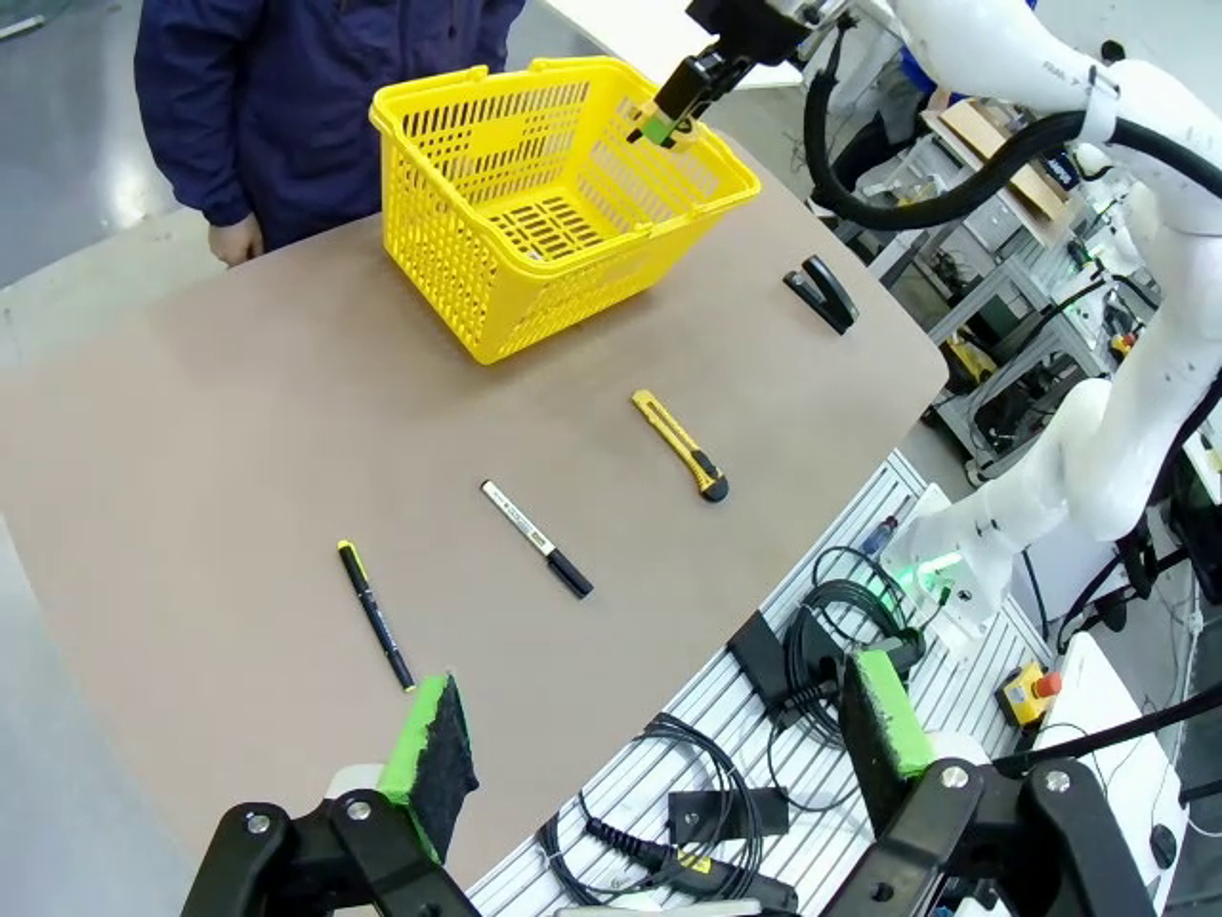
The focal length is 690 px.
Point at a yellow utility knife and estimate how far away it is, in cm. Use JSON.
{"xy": [711, 482], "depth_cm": 71.3}
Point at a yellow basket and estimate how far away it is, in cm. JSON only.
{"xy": [527, 218], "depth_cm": 80.6}
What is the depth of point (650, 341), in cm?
79.5
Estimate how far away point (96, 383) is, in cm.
50.7
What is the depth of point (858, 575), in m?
0.953
